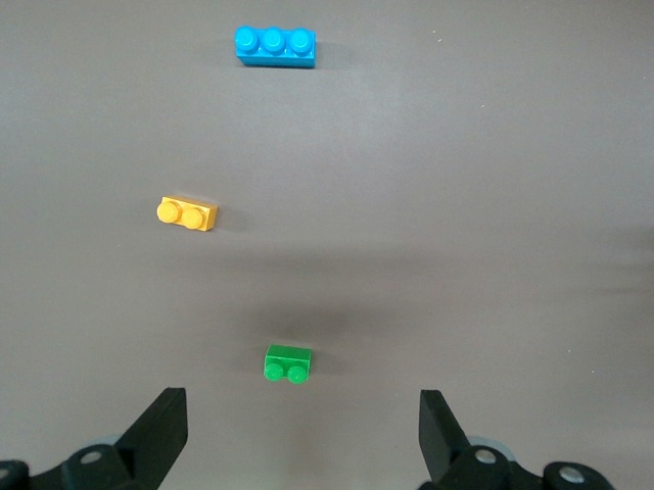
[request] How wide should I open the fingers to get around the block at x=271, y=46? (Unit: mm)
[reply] Roughly 43 millimeters.
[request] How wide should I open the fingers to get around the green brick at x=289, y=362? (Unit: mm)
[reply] Roughly 62 millimeters.
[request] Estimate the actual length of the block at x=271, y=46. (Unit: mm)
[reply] Roughly 94 millimeters.
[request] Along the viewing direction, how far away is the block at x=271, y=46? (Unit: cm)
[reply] Roughly 46.1 centimeters.
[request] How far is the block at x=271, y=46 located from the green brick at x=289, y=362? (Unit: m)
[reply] Roughly 0.407 meters.
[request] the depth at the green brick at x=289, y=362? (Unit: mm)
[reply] Roughly 551 millimeters.
